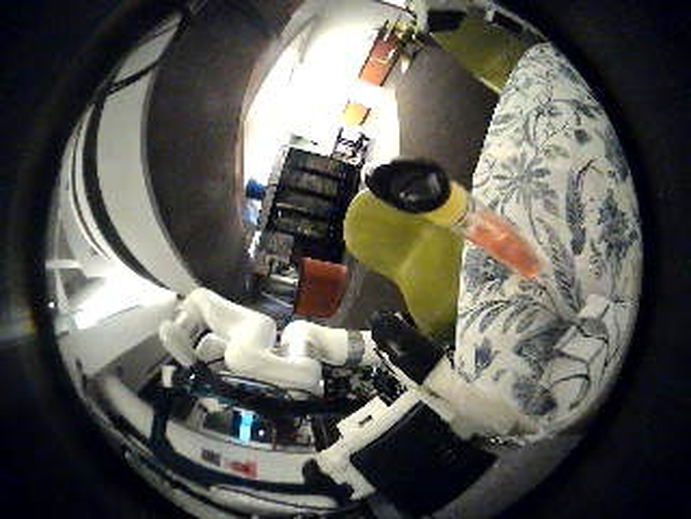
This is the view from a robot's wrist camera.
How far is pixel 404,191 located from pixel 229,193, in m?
3.08 m.
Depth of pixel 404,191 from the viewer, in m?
0.09 m.
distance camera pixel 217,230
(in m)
2.22 m.
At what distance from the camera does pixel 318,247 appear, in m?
3.57 m.
